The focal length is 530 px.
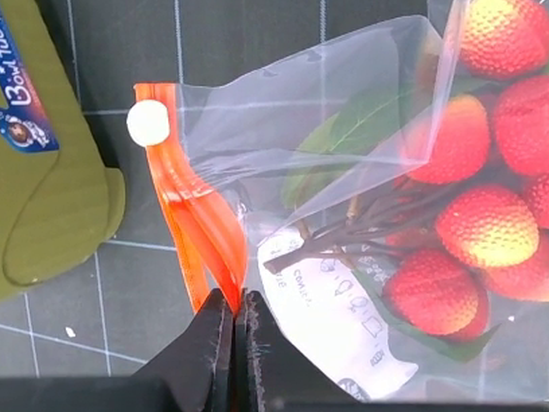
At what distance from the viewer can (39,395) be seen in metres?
0.032

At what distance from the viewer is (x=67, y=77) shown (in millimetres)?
429

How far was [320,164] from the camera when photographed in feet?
1.127

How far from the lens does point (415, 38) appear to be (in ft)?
1.010

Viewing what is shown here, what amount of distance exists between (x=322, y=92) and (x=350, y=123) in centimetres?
2.7

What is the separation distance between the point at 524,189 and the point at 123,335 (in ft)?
1.118

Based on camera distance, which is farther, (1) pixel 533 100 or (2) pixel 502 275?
(2) pixel 502 275

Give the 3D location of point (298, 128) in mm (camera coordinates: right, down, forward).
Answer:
(15, -50, 347)

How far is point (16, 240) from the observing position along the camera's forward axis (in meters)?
0.318

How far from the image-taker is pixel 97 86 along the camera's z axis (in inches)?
16.41

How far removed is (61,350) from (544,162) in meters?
0.443

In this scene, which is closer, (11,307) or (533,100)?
(533,100)

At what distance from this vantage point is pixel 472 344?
314 millimetres

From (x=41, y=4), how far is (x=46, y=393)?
467mm

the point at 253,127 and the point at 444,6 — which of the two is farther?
the point at 253,127

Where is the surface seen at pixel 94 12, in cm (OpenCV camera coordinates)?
(-13.8, -14.8, 40.5)

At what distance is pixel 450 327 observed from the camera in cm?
30.8

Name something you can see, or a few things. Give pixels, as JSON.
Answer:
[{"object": "clear zip-top bag", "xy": [296, 104]}]
